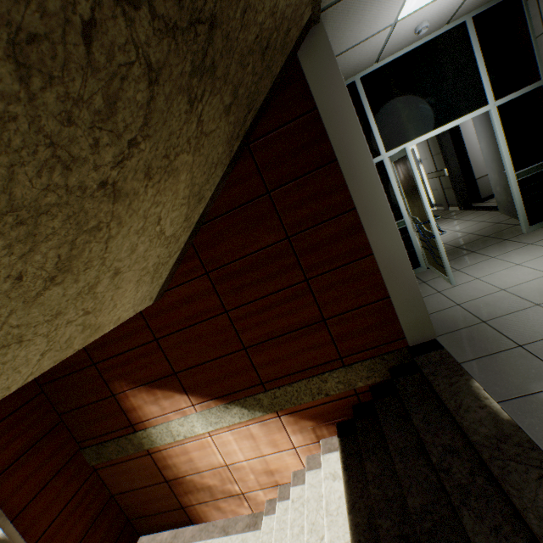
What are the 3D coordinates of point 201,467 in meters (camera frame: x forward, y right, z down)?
(3.76, -0.97, 2.71)

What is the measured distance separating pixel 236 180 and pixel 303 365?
220cm

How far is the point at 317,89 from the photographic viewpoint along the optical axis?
2.48 m

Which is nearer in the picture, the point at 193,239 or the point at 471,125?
the point at 193,239

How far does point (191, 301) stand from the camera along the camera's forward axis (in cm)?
318

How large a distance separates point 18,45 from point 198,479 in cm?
472

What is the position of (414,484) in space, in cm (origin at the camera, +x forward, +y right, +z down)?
(201, 106, 157)

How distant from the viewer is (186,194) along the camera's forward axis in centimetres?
212

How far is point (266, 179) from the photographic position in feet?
9.03

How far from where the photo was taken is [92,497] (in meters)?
3.85

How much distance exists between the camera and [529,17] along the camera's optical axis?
3691mm

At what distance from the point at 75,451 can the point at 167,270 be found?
10.8ft

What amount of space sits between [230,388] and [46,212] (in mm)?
2907

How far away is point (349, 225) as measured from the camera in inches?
108

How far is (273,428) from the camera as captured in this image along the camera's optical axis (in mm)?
3457

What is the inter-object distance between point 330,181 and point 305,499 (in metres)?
3.57

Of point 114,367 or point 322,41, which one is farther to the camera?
point 114,367

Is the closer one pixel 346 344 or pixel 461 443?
pixel 461 443

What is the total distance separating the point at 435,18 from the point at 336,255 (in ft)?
11.2

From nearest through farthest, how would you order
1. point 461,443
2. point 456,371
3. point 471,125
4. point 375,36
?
point 461,443
point 456,371
point 375,36
point 471,125

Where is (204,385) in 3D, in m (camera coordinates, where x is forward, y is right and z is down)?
(3.44, -0.84, 1.44)

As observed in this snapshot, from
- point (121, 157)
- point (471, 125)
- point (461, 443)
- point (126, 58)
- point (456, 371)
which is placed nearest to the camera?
point (126, 58)

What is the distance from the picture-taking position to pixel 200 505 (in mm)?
3934
